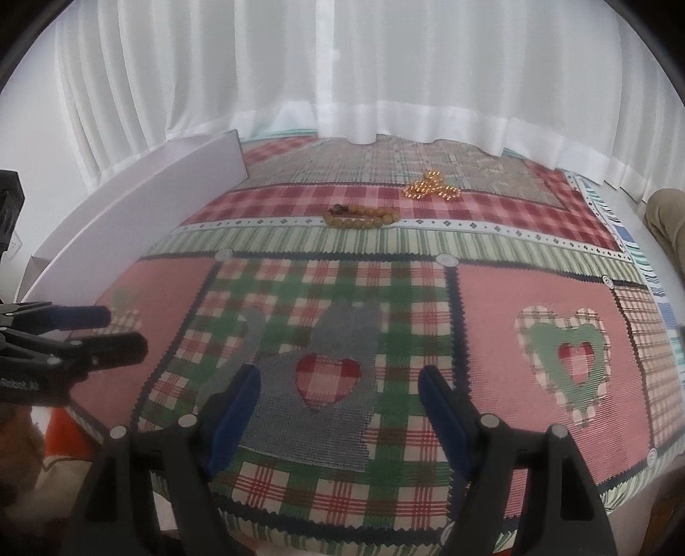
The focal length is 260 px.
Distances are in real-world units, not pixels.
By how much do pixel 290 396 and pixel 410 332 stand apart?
10.2cm

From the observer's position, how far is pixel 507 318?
0.635ft

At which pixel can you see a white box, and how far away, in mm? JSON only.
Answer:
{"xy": [129, 218], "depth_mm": 274}

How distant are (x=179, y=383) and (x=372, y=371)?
0.157 meters

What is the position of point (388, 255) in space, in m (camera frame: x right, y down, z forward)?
(0.049, -0.039, 0.256)

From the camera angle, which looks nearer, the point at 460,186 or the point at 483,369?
the point at 483,369

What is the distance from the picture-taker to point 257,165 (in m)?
0.469

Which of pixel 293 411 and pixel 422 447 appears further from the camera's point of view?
pixel 293 411

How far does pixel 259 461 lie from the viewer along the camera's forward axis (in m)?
0.141

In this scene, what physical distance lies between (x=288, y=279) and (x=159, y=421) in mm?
176

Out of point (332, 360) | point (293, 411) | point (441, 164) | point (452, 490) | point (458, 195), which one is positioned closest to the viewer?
point (452, 490)

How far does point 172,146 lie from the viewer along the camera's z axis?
1.565 feet

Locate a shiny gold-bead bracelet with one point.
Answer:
(431, 187)

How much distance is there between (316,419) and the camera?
160 mm

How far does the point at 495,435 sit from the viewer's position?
0.061m

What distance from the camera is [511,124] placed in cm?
40.1

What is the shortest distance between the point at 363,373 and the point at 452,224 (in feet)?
0.680

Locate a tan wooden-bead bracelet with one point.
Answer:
(362,217)

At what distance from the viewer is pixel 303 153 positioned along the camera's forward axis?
48.0cm

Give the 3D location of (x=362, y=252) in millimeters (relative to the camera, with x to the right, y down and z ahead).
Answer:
(25, -43, 263)
